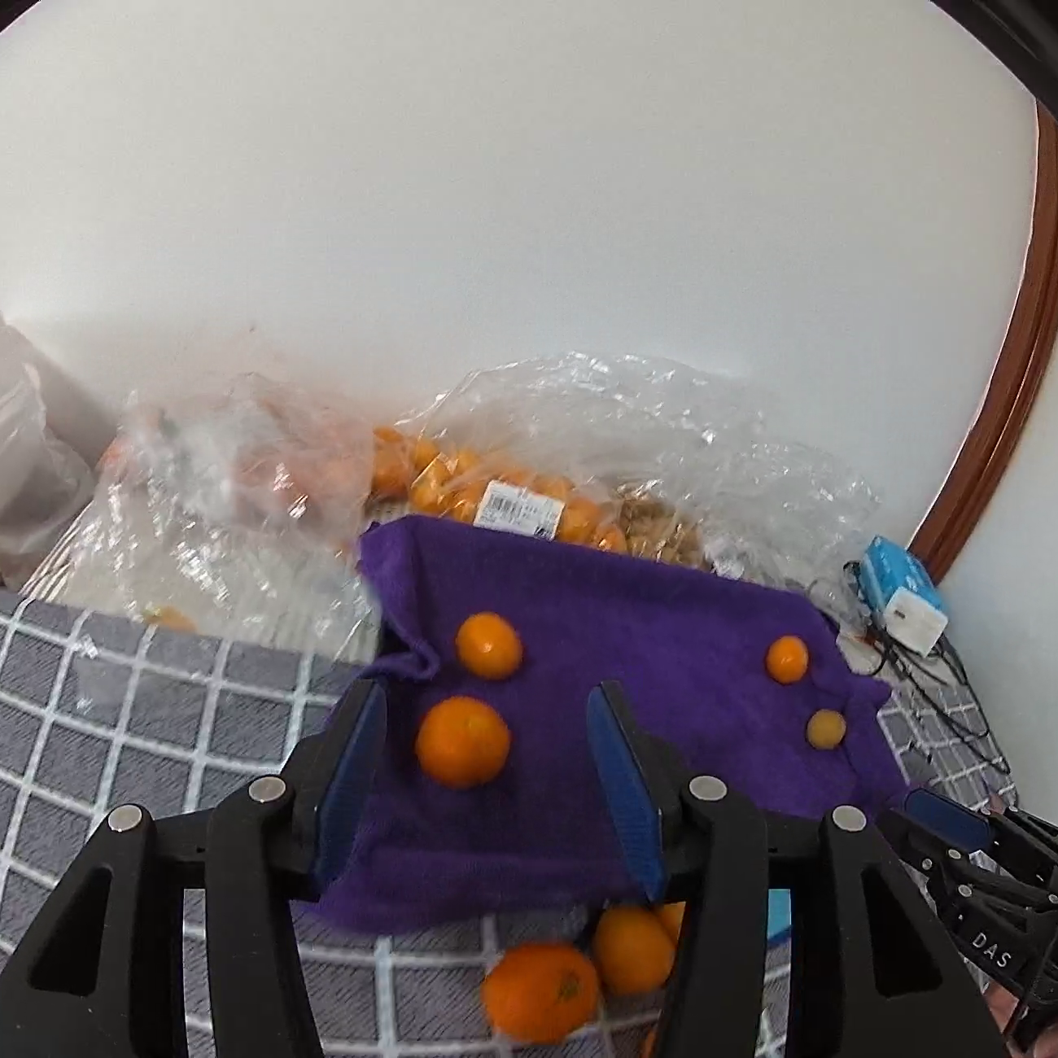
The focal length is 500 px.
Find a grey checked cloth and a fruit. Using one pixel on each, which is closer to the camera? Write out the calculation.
Grey checked cloth: at (67, 714), depth ≈ 16.5 cm
Fruit: at (461, 744), depth ≈ 19.4 cm
Depths: 16.5 < 19.4
Closer to the camera: grey checked cloth
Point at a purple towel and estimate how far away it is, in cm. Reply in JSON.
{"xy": [682, 637], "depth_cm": 32.0}
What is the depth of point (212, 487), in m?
0.250
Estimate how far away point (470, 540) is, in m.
0.300
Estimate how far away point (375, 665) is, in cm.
19.8
